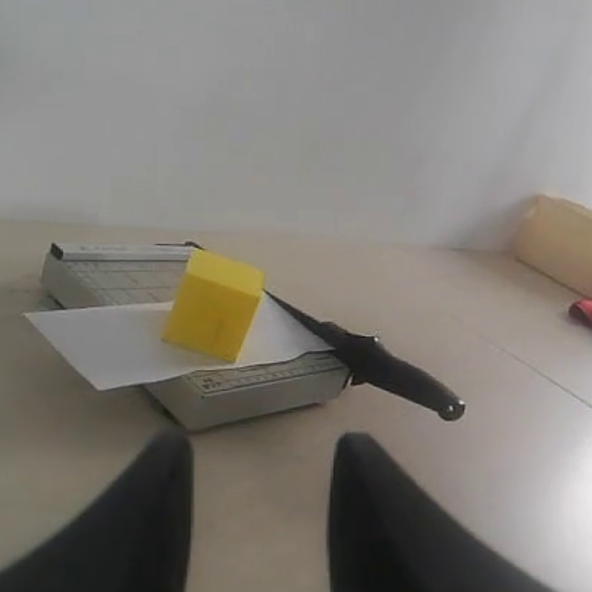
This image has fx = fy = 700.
Which side should I shove the grey cutter board near x=84, y=276 from, right or left, so it slides out of the frame across the more distant side edge?
Answer: Left.
Suppose a camera move to centre the grey cutter board near x=84, y=276 is too small. Which side of centre will the grey cutter board near x=84, y=276 still be on, right or left?
Answer: Left.
